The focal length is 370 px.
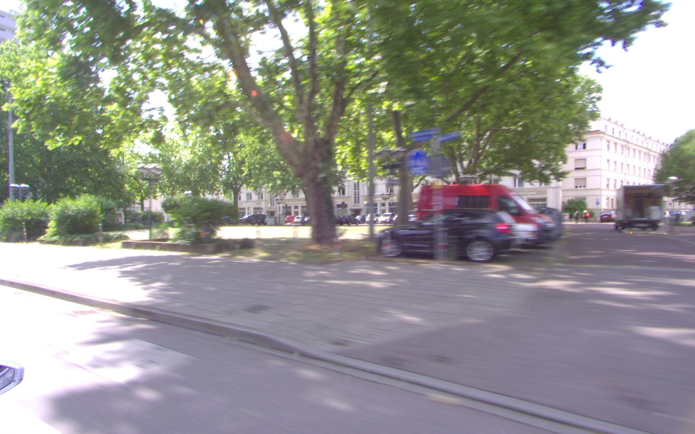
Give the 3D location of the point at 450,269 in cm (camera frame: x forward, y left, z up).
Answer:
(868, -243, -120)

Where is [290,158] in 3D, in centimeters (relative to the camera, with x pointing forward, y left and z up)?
(1352, 207, 205)

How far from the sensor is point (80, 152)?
1716 inches

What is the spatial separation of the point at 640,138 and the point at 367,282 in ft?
289

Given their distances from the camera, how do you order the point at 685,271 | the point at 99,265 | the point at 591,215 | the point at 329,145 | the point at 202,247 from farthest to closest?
the point at 591,215, the point at 329,145, the point at 202,247, the point at 99,265, the point at 685,271

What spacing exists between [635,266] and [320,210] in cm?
951

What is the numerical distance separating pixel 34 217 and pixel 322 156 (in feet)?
66.6

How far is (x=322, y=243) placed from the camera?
1366 cm

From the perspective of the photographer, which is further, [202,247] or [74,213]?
[74,213]

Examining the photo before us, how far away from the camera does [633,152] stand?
224 feet

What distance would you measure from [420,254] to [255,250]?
19.4 feet

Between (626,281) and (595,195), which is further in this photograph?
(595,195)

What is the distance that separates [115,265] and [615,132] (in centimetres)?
7578

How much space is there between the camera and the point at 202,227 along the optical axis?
13.3 m

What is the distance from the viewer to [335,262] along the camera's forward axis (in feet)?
34.2

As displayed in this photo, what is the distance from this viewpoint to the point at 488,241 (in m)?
9.76

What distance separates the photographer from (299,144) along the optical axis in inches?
563

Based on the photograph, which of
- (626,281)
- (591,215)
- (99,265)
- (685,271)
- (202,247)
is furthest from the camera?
(591,215)

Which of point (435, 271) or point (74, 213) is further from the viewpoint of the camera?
point (74, 213)

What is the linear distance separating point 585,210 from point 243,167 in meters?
52.0

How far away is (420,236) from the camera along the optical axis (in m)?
10.6

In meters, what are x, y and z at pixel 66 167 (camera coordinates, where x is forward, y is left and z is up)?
(42.73, 32.22, 5.46)

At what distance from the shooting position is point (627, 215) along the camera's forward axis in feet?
82.3
